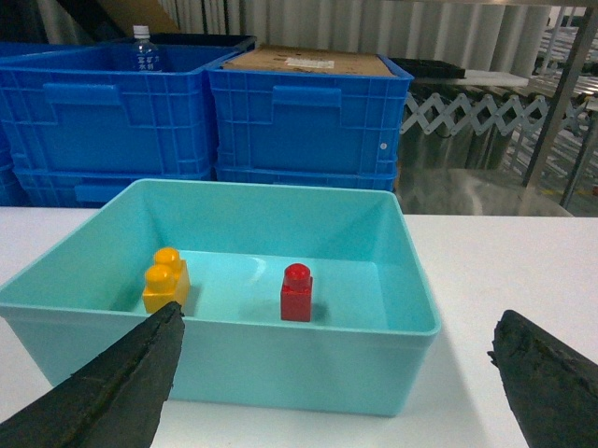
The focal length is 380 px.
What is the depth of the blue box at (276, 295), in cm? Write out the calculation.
Real span ≈ 30.8 cm
Edge pixels: (18, 275), (436, 308)
Span in pixels = √((436 - 18)² + (308 - 275)²) = 419 px
Depth = focal length · real span / span in pixels = 380 · 30.8 / 419 = 27.9 cm
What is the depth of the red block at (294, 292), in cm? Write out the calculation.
Real span ≈ 3.0 cm
Edge pixels: (280, 292), (311, 292)
Span in pixels = 311 - 280 = 31 px
Depth = focal length · real span / span in pixels = 380 · 3.0 / 31 = 36.8 cm
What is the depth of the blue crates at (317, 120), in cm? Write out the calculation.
Real span ≈ 29.1 cm
Edge pixels: (218, 128), (401, 115)
Span in pixels = √((401 - 218)² + (128 - 115)²) = 183 px
Depth = focal length · real span / span in pixels = 380 · 29.1 / 183 = 60.4 cm
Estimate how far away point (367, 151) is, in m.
0.61
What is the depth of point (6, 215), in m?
0.58
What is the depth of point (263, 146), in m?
0.61
